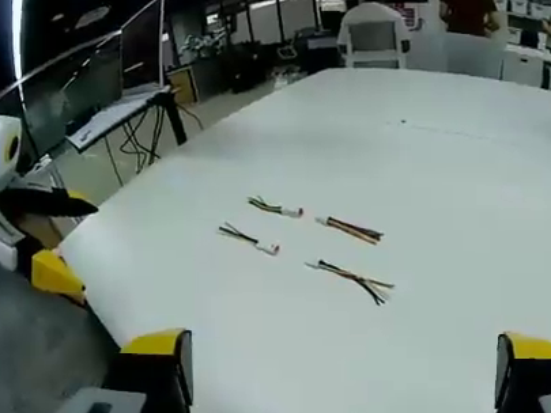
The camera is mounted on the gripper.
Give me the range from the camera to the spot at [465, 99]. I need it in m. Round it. 0.59 metres
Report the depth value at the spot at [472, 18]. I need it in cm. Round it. 160 centimetres
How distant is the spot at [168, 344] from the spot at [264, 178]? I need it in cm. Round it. 38 centimetres
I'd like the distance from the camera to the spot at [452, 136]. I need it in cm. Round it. 44 centimetres
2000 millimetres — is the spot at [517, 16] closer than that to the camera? nope
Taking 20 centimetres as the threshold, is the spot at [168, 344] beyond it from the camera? nope
